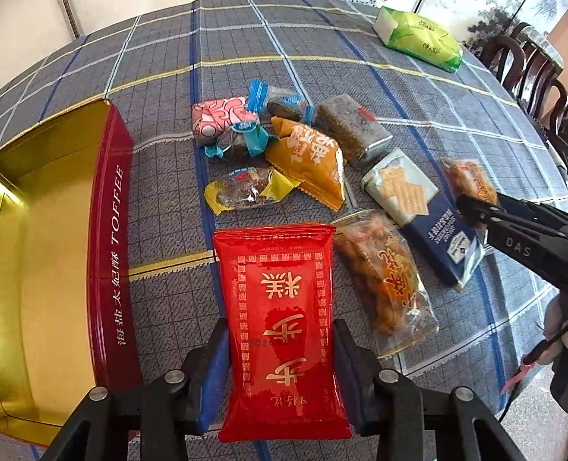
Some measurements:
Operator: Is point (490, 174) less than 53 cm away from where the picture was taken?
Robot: Yep.
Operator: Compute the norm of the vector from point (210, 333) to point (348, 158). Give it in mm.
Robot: 161 mm.
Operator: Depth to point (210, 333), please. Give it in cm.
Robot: 14.7 cm.
